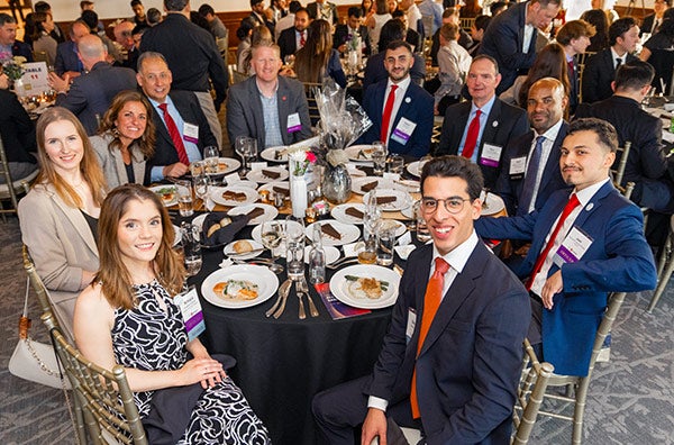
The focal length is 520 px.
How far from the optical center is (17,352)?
212cm

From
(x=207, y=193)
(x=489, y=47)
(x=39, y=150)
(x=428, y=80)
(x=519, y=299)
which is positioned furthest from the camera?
(x=428, y=80)

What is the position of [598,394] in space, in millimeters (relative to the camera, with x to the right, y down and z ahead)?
(1437, 949, 2883)

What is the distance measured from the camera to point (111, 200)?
1872 mm

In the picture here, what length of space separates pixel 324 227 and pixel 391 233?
430 millimetres

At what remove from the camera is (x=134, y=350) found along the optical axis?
6.17 feet

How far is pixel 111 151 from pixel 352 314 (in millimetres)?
1976

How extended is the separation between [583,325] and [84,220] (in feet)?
7.59

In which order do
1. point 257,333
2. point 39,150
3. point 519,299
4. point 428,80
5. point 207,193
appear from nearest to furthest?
point 519,299, point 257,333, point 39,150, point 207,193, point 428,80

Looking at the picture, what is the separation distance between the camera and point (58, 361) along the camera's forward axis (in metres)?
2.10

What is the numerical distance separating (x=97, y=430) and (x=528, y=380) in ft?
4.93

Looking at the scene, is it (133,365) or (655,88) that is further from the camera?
(655,88)

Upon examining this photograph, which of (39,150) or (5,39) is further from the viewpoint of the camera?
(5,39)

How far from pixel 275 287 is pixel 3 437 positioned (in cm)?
169

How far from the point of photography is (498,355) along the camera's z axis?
1648mm

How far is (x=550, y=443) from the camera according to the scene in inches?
101

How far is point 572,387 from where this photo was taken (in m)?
2.83

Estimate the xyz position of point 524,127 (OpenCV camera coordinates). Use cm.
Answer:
(130, -66, 364)

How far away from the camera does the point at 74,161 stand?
2.49 m

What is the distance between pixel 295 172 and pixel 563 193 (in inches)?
51.7

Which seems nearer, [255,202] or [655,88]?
[255,202]

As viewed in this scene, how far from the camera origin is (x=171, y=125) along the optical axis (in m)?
3.73

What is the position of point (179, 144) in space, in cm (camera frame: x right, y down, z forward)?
(-114, -56, 378)
